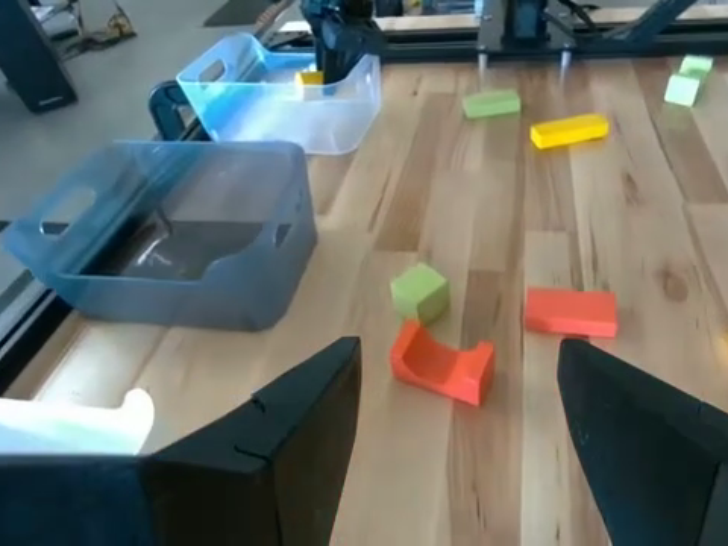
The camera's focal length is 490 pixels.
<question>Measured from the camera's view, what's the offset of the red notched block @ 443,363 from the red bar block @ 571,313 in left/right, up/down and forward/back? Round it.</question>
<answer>9 cm left / 3 cm down / 2 cm back</answer>
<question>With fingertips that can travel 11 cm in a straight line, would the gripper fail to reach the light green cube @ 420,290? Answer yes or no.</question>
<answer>yes</answer>
